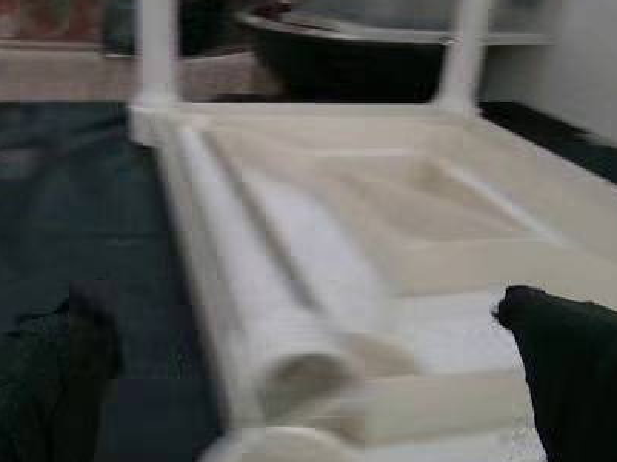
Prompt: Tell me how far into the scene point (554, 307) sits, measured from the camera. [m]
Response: Approximately 0.095 metres.

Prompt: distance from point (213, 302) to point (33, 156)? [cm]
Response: Approximately 32.7 centimetres.

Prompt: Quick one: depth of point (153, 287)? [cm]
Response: Approximately 36.8 centimetres.

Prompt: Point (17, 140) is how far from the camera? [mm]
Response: Approximately 578 millimetres.

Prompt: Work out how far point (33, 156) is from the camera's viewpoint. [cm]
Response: Approximately 54.3 centimetres.

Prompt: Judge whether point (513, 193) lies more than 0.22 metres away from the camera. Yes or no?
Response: Yes.

